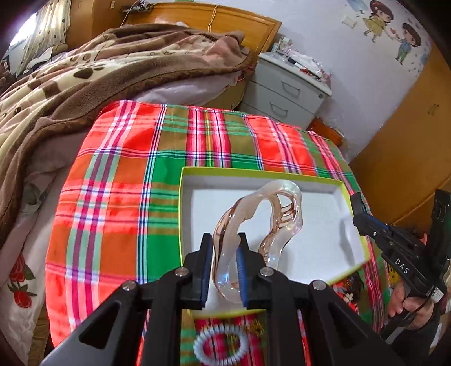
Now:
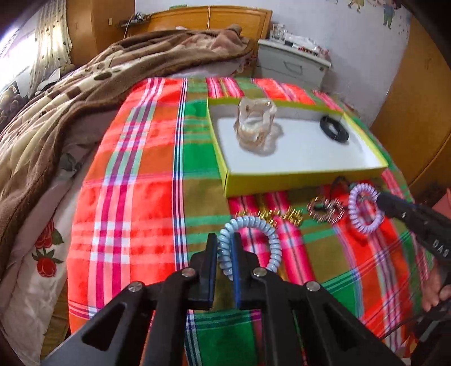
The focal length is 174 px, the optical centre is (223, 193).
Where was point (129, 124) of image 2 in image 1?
[88, 181]
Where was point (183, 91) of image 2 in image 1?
[158, 130]
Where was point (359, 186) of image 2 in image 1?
hidden
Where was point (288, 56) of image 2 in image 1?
[287, 76]
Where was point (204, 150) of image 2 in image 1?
[171, 246]
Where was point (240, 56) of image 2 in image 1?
[235, 70]
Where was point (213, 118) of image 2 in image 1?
[186, 191]
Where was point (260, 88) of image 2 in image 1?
[251, 134]
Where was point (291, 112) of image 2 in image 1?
hidden
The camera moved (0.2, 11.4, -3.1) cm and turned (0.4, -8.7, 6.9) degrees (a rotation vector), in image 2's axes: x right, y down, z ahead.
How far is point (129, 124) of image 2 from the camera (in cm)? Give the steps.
Match in image 1: (88, 181)
Lens distortion: too large to triangulate
Depth by eye ≈ 22.7 cm
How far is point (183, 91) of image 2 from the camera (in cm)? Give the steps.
Match in image 1: (158, 130)
Lens distortion: too large to triangulate
Depth by eye ≈ 29.1 cm
